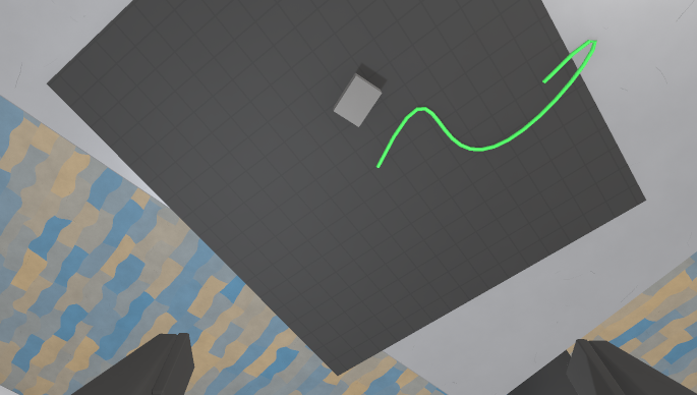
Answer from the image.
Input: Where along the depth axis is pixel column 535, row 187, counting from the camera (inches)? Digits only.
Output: 15.8
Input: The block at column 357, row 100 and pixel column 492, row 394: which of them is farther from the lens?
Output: pixel column 492, row 394
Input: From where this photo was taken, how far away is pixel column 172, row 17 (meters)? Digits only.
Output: 0.337
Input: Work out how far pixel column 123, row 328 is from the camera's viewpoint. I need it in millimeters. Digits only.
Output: 1298
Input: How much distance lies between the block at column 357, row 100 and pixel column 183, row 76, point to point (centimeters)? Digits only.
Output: 14.0
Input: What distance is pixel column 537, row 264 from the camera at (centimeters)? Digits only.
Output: 43.5
